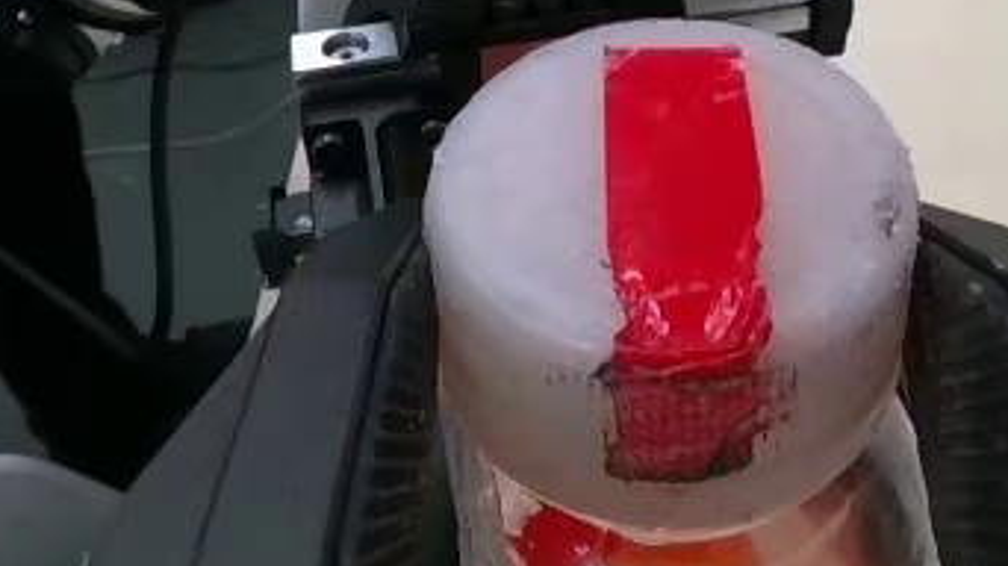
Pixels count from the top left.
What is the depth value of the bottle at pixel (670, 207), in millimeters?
84
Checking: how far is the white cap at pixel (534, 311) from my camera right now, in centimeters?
8
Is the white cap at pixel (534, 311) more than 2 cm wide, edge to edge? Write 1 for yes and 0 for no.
1
